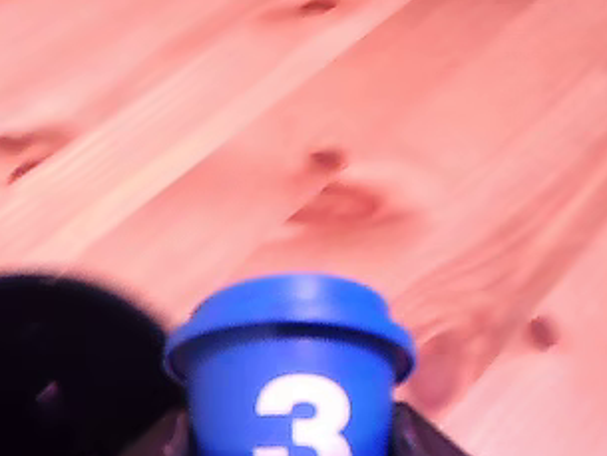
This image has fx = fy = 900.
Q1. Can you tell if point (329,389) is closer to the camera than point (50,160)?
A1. Yep.

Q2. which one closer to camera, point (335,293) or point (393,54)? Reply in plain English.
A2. The nearer one is point (335,293).

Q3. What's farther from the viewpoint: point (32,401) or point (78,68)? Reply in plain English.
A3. I think point (78,68).

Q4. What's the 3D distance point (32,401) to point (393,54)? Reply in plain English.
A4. 25.4 centimetres

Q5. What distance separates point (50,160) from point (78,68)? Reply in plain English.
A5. Just about 5.9 centimetres.

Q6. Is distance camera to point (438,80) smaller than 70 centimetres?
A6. Yep.

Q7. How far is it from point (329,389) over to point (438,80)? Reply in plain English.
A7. I'd say 31.8 centimetres.

